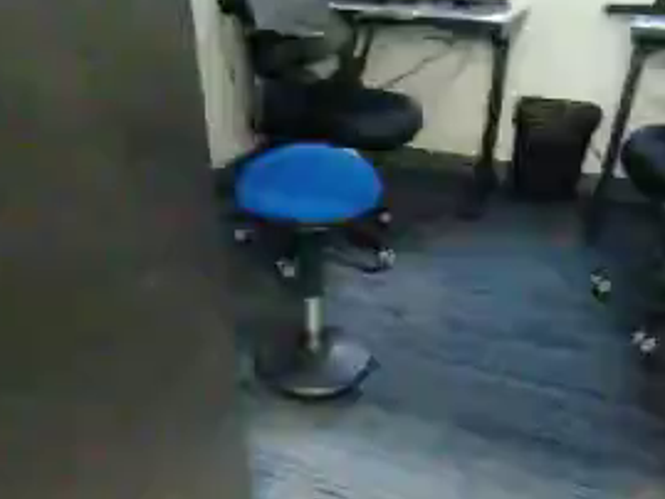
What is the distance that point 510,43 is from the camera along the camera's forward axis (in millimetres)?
2652

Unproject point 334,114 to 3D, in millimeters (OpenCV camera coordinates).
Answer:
(12, -394, 1955)

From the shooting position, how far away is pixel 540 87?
111.05 inches

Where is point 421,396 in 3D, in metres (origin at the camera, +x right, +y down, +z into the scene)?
(0.233, 0.386, 1.504)

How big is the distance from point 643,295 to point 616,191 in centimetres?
92.2

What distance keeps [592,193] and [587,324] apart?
45.96 inches

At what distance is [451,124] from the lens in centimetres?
307.8

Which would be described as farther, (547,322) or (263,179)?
(547,322)

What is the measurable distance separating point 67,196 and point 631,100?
256.6 cm

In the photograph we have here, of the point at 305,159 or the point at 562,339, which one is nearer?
the point at 305,159

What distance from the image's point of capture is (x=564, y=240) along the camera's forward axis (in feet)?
7.80

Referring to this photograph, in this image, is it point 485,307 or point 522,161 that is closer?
point 485,307

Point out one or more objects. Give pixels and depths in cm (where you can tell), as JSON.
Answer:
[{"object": "high-backed chair", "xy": [305, 20]}, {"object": "round blue stool", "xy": [310, 188], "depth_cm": 131.3}, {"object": "black bin", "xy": [554, 144], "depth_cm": 265.7}]

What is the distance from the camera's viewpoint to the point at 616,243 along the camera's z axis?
92.74 inches

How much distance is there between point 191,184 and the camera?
2.521 feet

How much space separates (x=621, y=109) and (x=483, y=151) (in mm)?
607

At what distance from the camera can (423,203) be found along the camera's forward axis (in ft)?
8.95

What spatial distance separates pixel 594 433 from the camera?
1.36m
